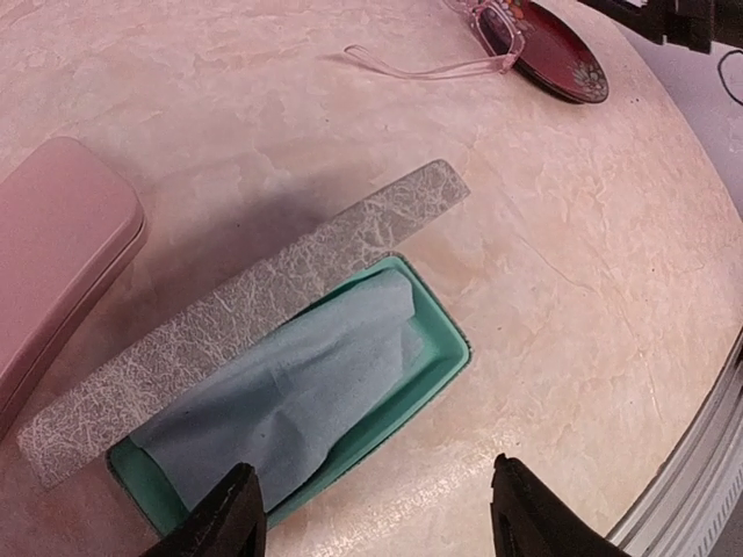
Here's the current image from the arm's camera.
Which is closer to the hand's fingertips, the pink case at (71, 214) or the light-blue cloth at (272, 412)?
The light-blue cloth

How far is the green case at (445, 354) beyond where the jaws currently end, along the gripper axis?
9.6 cm

Relative to my fingertips, how far to the side is the green case at (445, 354)?
3.4 cm right

